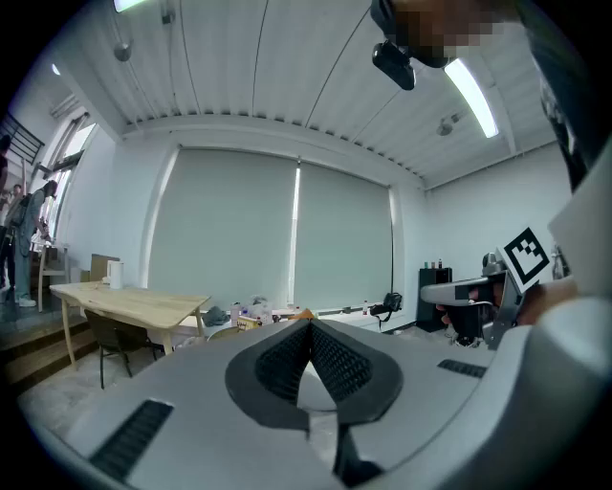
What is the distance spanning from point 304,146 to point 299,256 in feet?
4.959

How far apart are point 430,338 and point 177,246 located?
3590mm

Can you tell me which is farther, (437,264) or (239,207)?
(437,264)

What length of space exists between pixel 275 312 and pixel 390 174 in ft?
9.137

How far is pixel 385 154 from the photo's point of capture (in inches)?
78.43

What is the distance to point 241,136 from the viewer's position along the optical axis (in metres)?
1.514

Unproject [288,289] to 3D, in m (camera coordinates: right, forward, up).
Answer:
(-0.252, 1.744, -0.527)

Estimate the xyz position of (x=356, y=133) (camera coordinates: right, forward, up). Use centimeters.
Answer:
(68.3, 169.4, 163.6)

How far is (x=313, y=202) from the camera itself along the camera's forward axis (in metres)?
1.883

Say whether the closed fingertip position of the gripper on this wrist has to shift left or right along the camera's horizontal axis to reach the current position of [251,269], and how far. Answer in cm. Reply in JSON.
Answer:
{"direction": "left", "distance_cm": 67.4}

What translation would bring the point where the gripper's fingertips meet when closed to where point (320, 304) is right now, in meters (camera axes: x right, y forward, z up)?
(0.151, 1.680, -0.694)

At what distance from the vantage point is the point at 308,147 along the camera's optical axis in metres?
1.774

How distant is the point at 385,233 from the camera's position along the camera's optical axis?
2.248 meters

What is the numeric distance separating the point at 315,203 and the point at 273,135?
1.084 m

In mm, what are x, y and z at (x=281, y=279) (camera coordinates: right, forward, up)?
(-331, 1726, -401)

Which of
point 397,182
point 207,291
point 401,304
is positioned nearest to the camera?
point 207,291

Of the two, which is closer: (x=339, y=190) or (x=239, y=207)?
(x=239, y=207)

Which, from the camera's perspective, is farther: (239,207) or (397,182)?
(397,182)

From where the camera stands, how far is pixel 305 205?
1.845 meters

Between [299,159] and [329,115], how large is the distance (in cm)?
71.8

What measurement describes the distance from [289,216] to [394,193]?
1.931m

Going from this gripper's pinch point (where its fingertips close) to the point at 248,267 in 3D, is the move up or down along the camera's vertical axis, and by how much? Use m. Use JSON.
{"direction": "down", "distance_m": 0.184}

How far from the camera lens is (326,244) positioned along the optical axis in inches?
74.28

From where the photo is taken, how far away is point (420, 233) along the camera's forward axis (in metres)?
2.237

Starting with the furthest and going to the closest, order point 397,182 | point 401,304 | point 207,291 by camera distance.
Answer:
1. point 397,182
2. point 401,304
3. point 207,291

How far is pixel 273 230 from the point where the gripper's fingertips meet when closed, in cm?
170.3

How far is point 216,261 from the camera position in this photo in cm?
149.1
